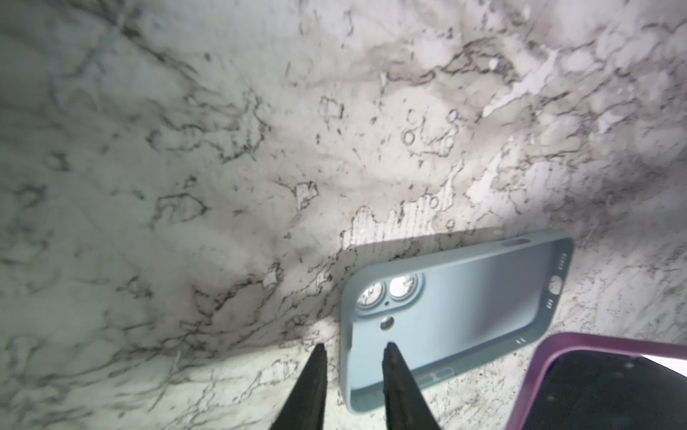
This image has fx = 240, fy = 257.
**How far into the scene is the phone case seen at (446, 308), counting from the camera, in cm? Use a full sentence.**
The camera sees the phone case seen at (446, 308) at a depth of 13.1 cm.

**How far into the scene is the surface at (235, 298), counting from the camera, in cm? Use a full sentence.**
The camera sees the surface at (235, 298) at a depth of 8.9 cm.

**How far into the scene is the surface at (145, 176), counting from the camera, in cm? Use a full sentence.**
The camera sees the surface at (145, 176) at a depth of 6.9 cm.

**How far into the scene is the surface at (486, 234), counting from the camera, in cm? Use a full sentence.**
The camera sees the surface at (486, 234) at a depth of 12.9 cm.

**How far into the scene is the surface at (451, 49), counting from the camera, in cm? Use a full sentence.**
The camera sees the surface at (451, 49) at a depth of 9.2 cm.

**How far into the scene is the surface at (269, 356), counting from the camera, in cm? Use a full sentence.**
The camera sees the surface at (269, 356) at a depth of 10.1 cm.

